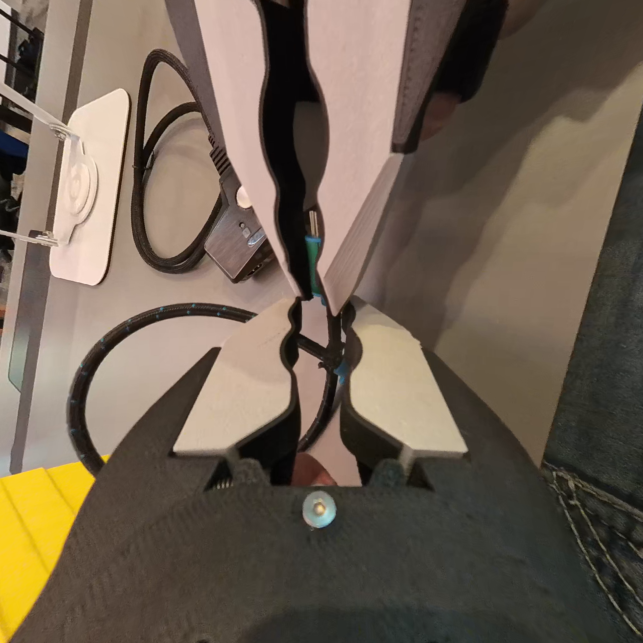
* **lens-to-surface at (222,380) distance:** 0.080 m
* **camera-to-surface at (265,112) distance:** 0.083 m
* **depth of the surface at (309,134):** 0.106 m
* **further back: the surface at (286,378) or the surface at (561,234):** the surface at (561,234)
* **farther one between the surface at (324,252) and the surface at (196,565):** the surface at (324,252)
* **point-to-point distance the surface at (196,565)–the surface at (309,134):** 0.129 m
